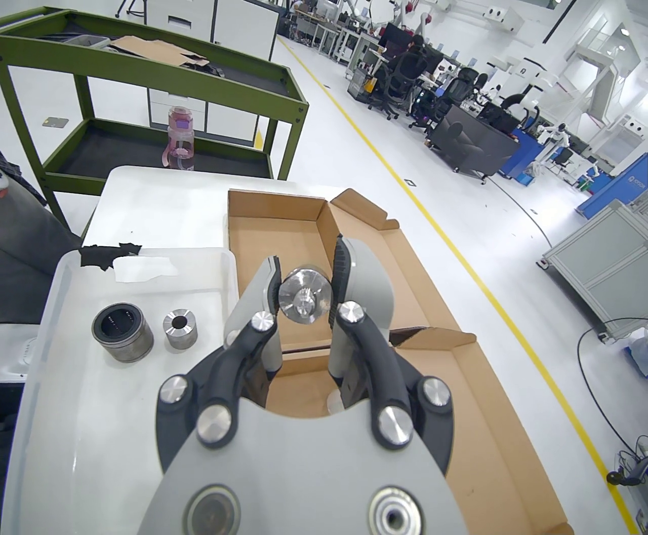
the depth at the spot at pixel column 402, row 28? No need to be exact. 12 feet
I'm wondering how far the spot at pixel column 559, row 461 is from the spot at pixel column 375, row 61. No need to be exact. 17 feet
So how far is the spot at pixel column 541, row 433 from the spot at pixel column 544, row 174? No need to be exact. 24 feet
